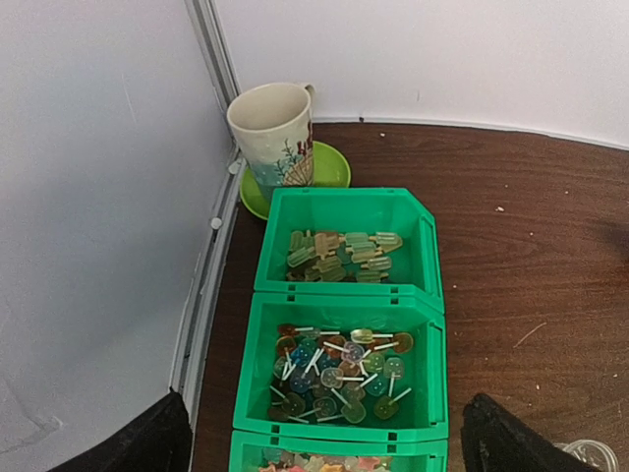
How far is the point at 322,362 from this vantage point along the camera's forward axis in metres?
0.315

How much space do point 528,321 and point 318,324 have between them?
0.241m

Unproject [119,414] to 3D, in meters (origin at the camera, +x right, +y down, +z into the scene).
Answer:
(-0.206, 0.171, 0.262)

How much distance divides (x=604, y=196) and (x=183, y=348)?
683 mm

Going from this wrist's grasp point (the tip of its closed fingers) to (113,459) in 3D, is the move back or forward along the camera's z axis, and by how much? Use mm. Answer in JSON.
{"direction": "back", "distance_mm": 40}

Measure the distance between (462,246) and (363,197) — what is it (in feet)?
0.478

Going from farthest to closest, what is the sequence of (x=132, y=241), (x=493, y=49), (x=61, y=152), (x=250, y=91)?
(x=493, y=49)
(x=250, y=91)
(x=132, y=241)
(x=61, y=152)

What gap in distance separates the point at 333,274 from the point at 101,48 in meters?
0.338

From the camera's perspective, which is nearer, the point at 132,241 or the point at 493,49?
the point at 132,241

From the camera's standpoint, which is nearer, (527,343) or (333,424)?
(333,424)

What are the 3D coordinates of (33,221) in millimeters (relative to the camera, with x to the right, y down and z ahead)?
(-211, -17, 177)

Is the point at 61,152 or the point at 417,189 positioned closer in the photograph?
the point at 61,152

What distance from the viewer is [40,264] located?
0.186 meters

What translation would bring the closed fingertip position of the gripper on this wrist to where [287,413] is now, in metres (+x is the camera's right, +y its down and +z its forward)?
(-0.035, 0.108, 0.195)

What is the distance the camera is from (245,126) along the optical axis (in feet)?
1.173

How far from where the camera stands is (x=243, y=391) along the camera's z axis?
0.799 ft

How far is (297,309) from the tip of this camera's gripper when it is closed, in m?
0.199

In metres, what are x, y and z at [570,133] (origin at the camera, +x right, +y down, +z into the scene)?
(0.473, -0.214, 0.486)

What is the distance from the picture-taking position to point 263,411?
27.8 cm

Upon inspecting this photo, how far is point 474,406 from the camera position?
0.085m

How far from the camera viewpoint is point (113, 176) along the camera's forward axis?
0.269 metres

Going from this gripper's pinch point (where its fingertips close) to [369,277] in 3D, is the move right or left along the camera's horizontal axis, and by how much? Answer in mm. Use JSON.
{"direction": "right", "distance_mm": 50}

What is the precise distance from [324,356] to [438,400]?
4.72 inches

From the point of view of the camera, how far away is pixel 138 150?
30.5 cm

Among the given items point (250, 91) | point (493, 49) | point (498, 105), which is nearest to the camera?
point (250, 91)

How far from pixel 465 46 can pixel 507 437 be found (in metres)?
0.510

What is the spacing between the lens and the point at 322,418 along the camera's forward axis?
11.18 inches
